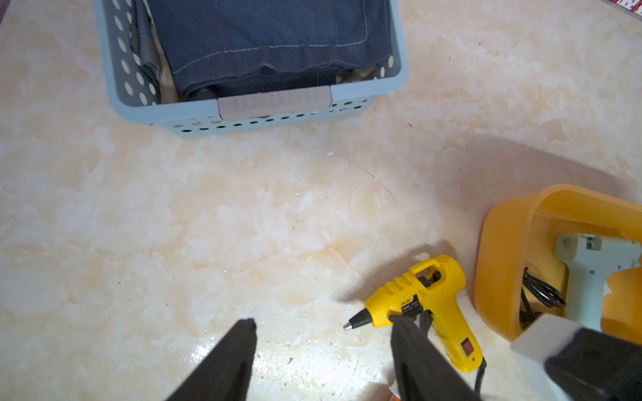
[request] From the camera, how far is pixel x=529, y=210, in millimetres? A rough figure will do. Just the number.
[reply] 226
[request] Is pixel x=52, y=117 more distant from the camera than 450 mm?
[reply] Nope
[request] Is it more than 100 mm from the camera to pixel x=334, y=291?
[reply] Yep
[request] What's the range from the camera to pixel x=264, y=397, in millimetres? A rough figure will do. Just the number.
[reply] 237
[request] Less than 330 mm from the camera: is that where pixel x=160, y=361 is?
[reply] Yep
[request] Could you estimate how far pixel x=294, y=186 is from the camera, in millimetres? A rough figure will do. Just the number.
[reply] 250
